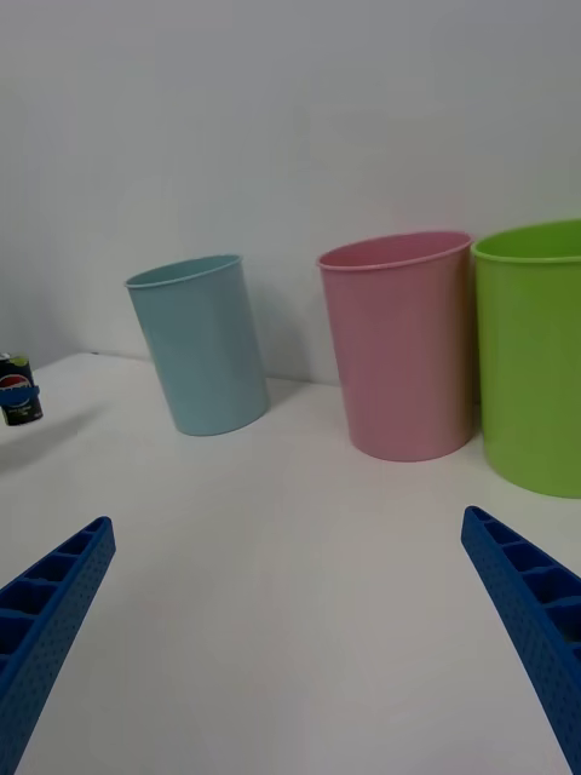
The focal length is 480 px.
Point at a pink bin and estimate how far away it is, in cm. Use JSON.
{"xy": [400, 345], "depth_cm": 44.7}
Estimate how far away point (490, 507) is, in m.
0.425
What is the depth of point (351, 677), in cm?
32.3
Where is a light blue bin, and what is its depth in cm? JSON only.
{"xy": [202, 345], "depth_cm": 59.4}
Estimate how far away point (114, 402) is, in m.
0.831
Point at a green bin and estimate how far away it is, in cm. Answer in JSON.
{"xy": [533, 357], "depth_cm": 37.2}
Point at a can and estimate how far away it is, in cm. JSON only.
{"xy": [18, 390], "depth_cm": 69.6}
